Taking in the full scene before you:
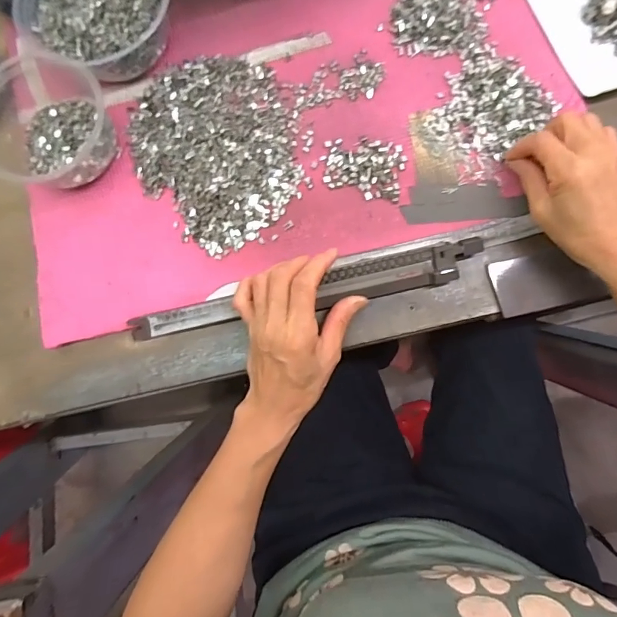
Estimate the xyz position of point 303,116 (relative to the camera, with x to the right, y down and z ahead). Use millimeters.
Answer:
(-4, -182, 400)

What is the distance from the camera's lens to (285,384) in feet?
1.13

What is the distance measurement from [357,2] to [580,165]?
0.27 metres

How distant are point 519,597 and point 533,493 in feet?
0.75

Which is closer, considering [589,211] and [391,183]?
[589,211]

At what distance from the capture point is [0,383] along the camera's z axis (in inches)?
15.92

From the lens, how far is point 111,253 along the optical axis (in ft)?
1.30

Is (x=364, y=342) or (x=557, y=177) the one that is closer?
(x=557, y=177)

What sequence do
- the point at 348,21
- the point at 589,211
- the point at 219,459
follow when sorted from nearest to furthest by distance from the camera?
1. the point at 589,211
2. the point at 219,459
3. the point at 348,21

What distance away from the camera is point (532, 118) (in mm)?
372

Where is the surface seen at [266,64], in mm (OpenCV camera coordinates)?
(-40, -237, 408)

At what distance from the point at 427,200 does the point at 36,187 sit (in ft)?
1.19

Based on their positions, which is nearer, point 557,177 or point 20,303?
point 557,177

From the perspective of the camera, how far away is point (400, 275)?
37.0 centimetres

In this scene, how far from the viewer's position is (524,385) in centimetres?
53.0

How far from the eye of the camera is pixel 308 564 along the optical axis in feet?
1.49

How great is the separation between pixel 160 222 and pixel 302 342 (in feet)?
0.59

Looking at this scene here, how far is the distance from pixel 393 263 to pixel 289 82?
0.20 meters

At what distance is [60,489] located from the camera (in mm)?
1044

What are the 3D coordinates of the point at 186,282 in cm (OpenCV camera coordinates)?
(-10.9, -2.4, 39.1)

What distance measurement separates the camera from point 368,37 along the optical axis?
404mm

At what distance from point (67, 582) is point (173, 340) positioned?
0.35 metres

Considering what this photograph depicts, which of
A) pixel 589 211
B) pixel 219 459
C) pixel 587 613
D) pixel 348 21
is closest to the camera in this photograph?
pixel 587 613
